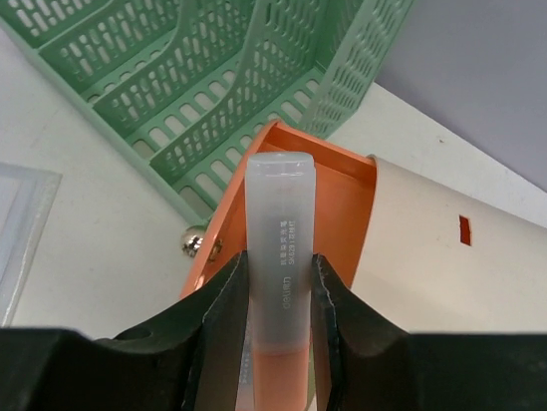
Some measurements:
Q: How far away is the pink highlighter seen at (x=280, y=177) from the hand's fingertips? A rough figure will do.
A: About 3 centimeters
